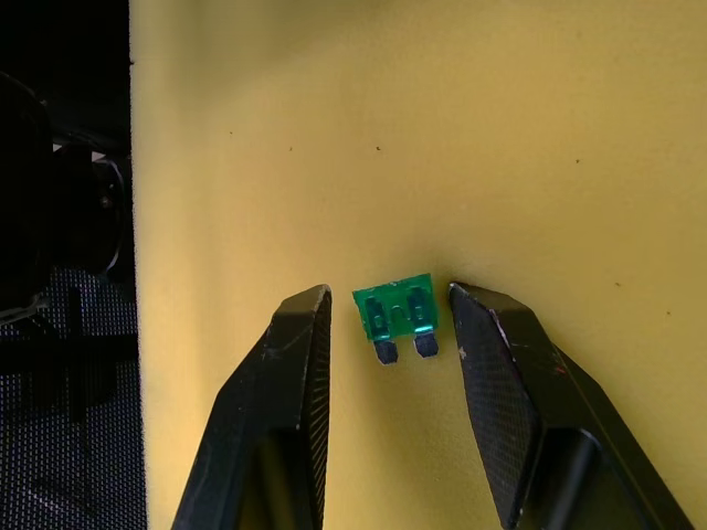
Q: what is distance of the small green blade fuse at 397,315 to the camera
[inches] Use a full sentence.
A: Relative to the camera, the small green blade fuse at 397,315 sits at a depth of 3.7 in.
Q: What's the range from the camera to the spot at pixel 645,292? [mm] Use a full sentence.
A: In camera coordinates, the spot at pixel 645,292 has a depth of 72 mm.
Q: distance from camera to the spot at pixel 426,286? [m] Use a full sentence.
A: Along the camera's viewing axis, the spot at pixel 426,286 is 0.092 m out.
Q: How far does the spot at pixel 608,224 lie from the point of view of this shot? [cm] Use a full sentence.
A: The range from the camera to the spot at pixel 608,224 is 7.5 cm.
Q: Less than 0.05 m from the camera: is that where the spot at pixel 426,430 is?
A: Nope
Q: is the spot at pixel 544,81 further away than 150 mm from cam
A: Nope
